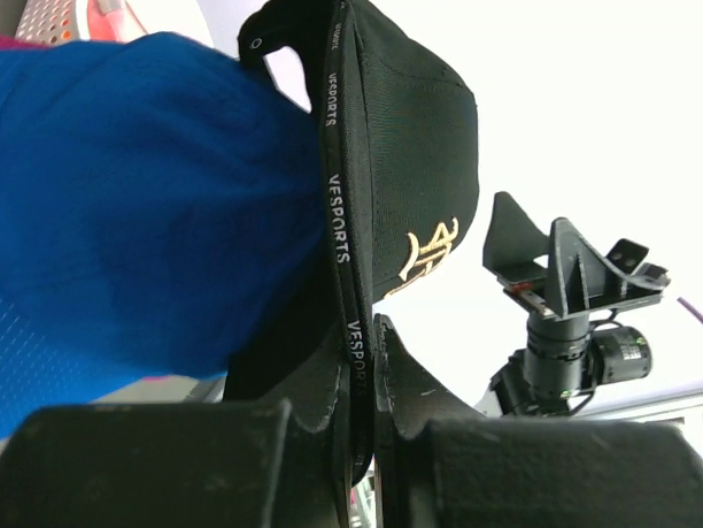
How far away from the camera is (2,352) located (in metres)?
0.177

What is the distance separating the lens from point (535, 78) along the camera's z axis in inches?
28.67

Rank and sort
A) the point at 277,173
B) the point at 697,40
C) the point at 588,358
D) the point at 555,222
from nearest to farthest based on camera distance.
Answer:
the point at 277,173 < the point at 555,222 < the point at 588,358 < the point at 697,40

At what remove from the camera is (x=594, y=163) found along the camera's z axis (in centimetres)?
74.9

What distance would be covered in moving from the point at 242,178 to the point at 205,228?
28 millimetres

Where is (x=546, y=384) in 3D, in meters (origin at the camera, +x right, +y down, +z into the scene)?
(0.201, 0.124, 0.456)

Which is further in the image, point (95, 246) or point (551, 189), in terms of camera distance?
point (551, 189)

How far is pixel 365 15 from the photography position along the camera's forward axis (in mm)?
149

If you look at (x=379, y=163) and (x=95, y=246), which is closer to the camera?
(x=379, y=163)

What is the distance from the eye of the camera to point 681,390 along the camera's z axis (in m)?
0.821

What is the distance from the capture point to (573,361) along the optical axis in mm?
438

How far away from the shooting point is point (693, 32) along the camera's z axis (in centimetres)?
69.6

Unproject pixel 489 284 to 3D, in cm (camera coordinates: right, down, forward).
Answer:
(25.5, 3.8, 82.1)

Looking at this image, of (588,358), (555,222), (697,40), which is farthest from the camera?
(697,40)

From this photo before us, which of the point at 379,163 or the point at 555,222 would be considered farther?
the point at 555,222

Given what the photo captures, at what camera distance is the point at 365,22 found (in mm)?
148

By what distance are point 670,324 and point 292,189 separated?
2.798ft

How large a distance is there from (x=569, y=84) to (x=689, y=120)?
0.208 m

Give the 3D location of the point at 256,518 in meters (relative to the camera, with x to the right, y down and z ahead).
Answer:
(-0.006, 0.017, 0.030)

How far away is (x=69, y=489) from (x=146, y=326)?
0.615ft

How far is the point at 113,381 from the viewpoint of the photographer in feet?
0.726

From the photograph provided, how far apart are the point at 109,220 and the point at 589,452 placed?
7.61 inches

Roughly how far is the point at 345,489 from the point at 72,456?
43mm
